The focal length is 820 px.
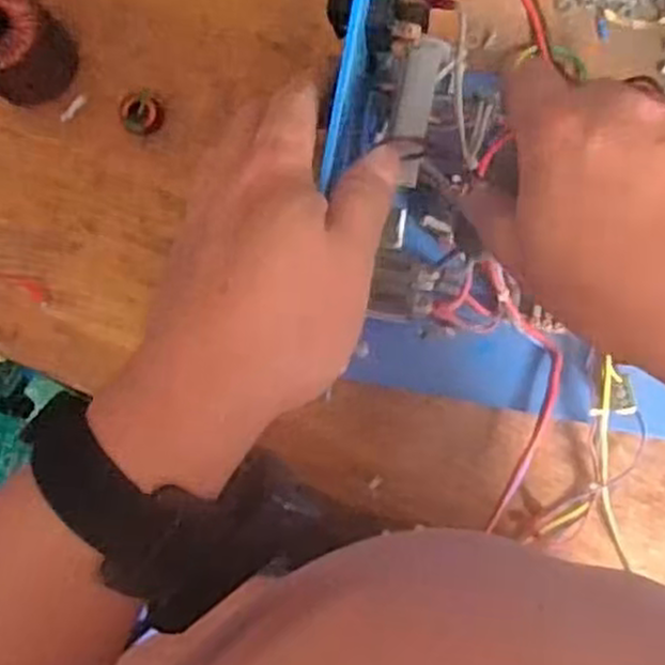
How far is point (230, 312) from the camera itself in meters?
0.245

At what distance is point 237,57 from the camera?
570 mm

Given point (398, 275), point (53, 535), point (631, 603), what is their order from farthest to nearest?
point (398, 275) > point (631, 603) > point (53, 535)

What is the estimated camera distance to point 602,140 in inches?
9.60

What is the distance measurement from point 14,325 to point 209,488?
0.374m

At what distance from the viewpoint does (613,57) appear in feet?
1.857

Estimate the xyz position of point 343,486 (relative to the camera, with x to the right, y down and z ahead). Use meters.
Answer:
(0.008, 0.102, 0.547)

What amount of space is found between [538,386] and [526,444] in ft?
0.129

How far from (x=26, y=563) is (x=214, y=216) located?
12.0 centimetres

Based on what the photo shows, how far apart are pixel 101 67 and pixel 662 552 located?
20.26 inches

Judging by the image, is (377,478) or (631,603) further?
(377,478)

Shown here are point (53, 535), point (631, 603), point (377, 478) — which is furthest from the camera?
point (377, 478)

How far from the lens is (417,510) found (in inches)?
22.13

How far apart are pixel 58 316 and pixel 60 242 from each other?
53mm

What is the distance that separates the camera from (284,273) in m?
0.248

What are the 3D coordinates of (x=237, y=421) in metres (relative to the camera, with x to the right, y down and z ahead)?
(-0.029, 0.027, 0.252)

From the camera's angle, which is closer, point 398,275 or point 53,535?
point 53,535

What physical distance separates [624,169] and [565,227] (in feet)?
0.078

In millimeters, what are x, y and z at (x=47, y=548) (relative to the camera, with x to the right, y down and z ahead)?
(-84, 64, 245)

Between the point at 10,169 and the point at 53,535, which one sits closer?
the point at 53,535

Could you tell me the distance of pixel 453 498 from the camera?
0.567m

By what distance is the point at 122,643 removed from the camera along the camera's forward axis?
25.8cm

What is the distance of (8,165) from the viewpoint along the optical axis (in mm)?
560
